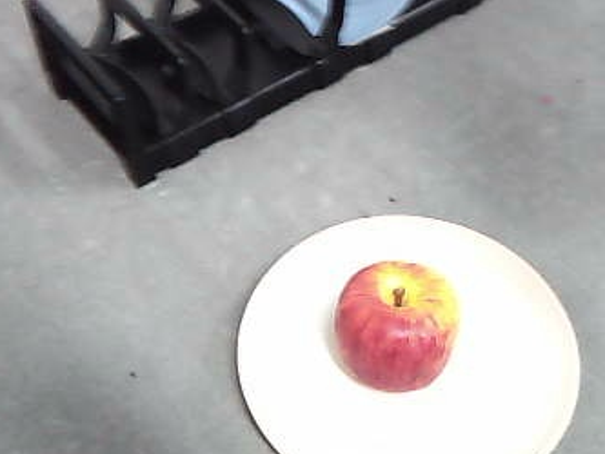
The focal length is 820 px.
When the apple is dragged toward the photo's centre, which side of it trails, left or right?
right
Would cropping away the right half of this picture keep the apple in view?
no
